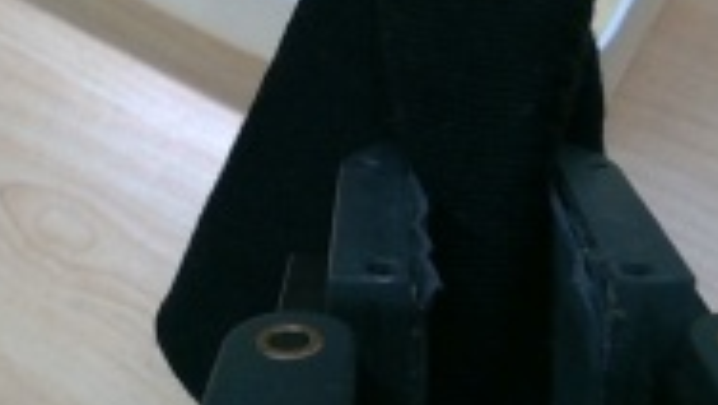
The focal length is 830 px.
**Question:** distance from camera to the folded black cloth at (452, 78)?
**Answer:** Its depth is about 95 mm.

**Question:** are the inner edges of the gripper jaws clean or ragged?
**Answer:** They look ragged, with uneven bits along the inner edges.

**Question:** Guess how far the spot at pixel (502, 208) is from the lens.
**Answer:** The depth is 96 mm.

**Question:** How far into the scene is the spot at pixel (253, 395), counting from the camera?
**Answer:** The spot at pixel (253, 395) sits about 65 mm away.

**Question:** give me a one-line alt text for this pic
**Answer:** Close-up of dark gripper jaws with black fabric-like material between them, above a light wood-grain surface.

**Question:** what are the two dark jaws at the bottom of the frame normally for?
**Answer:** Gripping and holding objects

